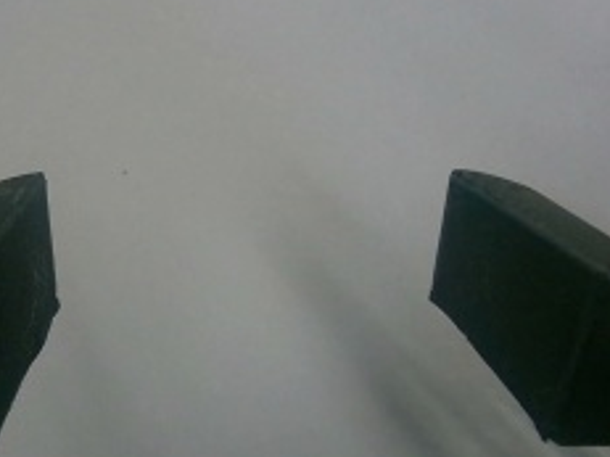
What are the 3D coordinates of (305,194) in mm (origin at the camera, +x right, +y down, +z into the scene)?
(-1, -10, 177)

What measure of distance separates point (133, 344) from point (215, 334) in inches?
0.99

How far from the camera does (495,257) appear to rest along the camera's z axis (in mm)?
96

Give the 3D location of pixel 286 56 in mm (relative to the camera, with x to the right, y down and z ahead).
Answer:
(-7, -60, 200)

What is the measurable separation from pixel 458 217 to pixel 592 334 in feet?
0.104

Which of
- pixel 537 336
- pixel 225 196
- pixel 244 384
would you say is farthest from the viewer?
pixel 225 196

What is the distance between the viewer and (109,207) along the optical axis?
185 mm

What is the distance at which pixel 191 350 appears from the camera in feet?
0.528

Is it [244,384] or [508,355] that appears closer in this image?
[508,355]

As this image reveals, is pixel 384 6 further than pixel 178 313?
Yes

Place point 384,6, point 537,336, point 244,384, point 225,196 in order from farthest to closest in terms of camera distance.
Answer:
point 384,6 → point 225,196 → point 244,384 → point 537,336

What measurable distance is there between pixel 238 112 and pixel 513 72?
0.085m

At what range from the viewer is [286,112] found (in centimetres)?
19.1

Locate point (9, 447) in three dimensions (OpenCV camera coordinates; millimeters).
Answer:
(-86, 64, 155)

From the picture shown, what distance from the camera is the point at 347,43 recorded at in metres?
0.199

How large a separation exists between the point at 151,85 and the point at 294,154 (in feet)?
0.210

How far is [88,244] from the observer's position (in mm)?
180

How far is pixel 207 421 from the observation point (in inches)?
5.99

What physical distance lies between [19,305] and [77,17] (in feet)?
0.613

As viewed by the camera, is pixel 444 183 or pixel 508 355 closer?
pixel 508 355

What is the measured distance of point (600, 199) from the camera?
163 millimetres

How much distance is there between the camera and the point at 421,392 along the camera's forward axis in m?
0.149
